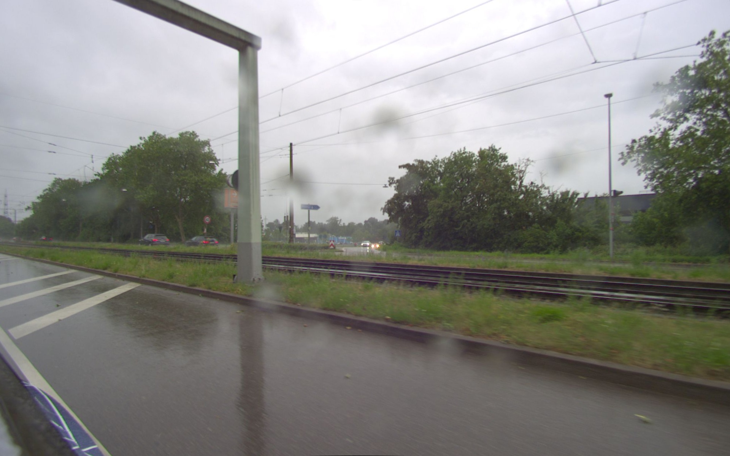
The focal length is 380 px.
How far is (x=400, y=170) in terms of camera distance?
5050cm

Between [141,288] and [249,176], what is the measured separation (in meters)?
4.79

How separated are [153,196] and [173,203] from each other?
19.1ft

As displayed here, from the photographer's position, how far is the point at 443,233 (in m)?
43.8

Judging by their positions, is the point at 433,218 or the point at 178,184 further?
the point at 178,184

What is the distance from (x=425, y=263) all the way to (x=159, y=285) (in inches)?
409

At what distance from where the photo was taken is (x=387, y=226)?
174 feet

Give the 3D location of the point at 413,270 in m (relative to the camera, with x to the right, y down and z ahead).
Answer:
(2.15, 1.68, 14.94)

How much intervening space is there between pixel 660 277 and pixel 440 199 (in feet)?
105

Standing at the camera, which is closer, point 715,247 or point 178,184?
point 715,247

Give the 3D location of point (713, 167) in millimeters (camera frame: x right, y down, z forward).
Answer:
(19828, -3203, 21238)

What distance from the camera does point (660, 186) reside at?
22687 millimetres

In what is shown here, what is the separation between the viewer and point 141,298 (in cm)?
1183

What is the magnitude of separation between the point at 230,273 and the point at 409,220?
38612 millimetres

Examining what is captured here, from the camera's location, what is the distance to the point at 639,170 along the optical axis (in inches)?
1095

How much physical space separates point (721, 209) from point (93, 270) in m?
32.5

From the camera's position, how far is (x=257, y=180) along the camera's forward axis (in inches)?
364

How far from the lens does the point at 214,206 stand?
215 ft

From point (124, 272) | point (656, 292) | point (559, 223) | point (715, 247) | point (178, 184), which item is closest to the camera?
point (656, 292)

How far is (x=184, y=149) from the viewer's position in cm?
6058

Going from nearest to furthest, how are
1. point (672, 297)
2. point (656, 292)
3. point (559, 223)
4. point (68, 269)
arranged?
point (672, 297) < point (656, 292) < point (68, 269) < point (559, 223)

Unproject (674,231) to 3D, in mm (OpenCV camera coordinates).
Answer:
(25283, 371, 30404)

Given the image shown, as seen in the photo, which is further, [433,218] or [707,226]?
[433,218]
